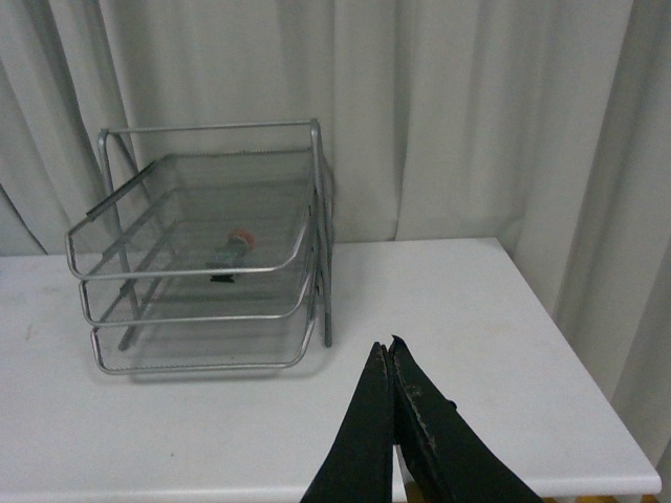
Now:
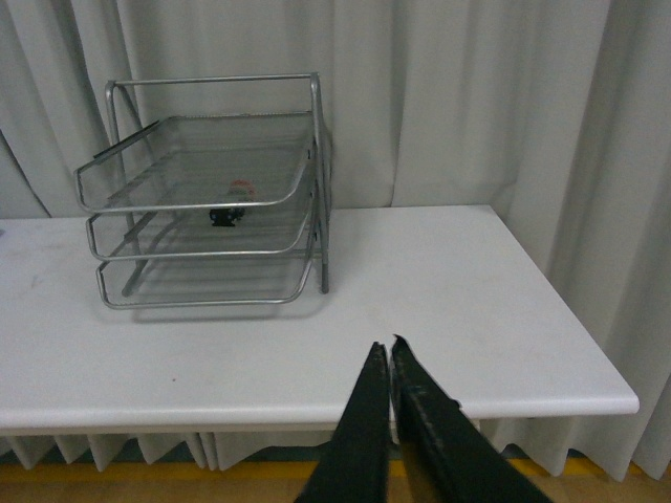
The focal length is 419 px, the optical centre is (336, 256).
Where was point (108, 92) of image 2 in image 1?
[101, 141]
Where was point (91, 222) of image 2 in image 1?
[84, 284]
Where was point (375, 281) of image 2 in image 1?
[380, 332]
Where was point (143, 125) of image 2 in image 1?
[138, 167]
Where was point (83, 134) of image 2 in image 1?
[77, 174]
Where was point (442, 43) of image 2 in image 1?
[448, 79]
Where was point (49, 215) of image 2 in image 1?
[45, 252]
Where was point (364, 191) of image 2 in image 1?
[367, 226]
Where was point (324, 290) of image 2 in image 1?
[327, 343]
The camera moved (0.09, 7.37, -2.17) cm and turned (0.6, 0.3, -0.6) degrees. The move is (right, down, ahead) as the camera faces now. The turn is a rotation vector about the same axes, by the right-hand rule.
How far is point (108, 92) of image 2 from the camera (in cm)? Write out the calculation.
In image 1: (101, 141)
Lens distortion: small
Without the rotation = (101, 141) rotated by (-0.6, -0.3, 0.6) degrees = (100, 143)
Parallax in y = 143 - 92 = 51 px
Pixels from centre = 143 - 256 = -113 px
Depth = (focal length * move down - pixels from centre * move ahead) / parallax = (419 * 7.37 - (-113) * (-2.17)) / 51 = (3088.03 - 245.21) / 51 = 2842.82 / 51 = 55.7 cm
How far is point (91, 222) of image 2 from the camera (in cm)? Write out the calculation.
In image 1: (84, 284)
Lens distortion: small
Without the rotation = (84, 284) rotated by (-0.6, -0.3, 0.6) degrees = (81, 286)
Parallax in y = 286 - 222 = 64 px
Pixels from centre = 286 - 256 = 30 px
Depth = (focal length * move down - pixels from centre * move ahead) / parallax = (419 * 7.37 - 30 * (-2.17)) / 64 = (3088.03 - (-65.1)) / 64 = 3153.13 / 64 = 49.3 cm
